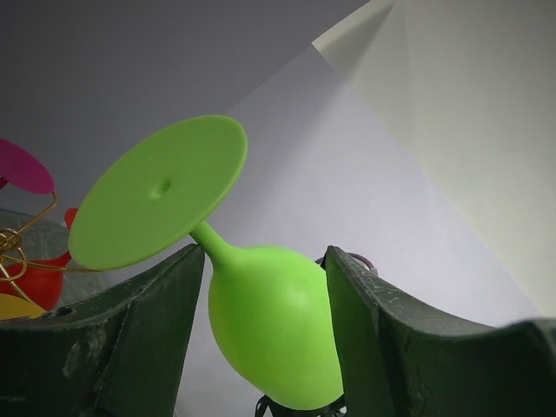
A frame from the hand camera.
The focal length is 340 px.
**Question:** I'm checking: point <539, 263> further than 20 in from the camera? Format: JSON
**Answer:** {"estimate": true}

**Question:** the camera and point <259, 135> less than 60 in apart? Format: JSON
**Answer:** {"estimate": true}

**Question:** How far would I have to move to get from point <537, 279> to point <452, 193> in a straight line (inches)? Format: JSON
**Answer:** {"estimate_in": 11.9}

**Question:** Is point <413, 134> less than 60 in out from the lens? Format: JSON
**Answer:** {"estimate": true}

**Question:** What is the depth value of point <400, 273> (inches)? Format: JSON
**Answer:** {"estimate_in": 34.5}

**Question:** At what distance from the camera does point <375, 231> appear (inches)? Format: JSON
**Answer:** {"estimate_in": 35.2}

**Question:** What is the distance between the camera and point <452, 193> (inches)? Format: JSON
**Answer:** {"estimate_in": 35.8}

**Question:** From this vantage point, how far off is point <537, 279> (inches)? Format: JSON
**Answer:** {"estimate_in": 34.0}

